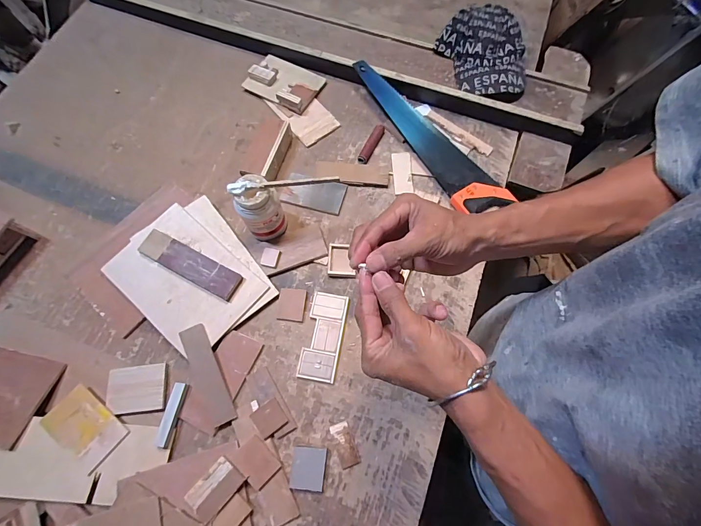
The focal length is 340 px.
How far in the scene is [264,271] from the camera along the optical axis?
2.204ft

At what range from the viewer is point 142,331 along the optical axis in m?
0.648

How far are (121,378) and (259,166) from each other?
0.473 m

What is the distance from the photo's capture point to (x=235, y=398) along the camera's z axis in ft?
1.954

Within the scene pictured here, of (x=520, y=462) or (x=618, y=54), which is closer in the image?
(x=520, y=462)

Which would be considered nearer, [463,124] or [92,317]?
[92,317]

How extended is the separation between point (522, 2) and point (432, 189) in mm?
684

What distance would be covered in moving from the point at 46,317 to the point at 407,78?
0.901 meters

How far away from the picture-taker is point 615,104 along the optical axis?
1.208 metres

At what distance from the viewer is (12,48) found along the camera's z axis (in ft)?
4.282

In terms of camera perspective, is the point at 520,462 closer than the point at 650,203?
Yes

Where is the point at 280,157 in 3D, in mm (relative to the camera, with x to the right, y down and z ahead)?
(-157, -236, 772)

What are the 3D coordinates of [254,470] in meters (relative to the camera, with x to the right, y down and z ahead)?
(-0.152, 0.328, 0.546)

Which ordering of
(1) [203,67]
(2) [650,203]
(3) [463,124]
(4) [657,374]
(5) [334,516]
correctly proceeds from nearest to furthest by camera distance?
(4) [657,374]
(2) [650,203]
(5) [334,516]
(3) [463,124]
(1) [203,67]

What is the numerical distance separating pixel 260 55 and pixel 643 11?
1.392 meters

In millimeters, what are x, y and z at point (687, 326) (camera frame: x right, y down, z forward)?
(196, 37, 201)

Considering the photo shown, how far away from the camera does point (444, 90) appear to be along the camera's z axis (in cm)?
78.5

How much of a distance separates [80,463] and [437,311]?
0.633 meters

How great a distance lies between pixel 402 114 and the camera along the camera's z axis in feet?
2.568

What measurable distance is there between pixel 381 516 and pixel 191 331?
439 millimetres

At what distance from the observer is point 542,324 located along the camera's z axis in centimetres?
35.4

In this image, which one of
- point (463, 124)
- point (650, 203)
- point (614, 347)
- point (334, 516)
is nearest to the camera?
point (614, 347)

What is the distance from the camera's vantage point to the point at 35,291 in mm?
684
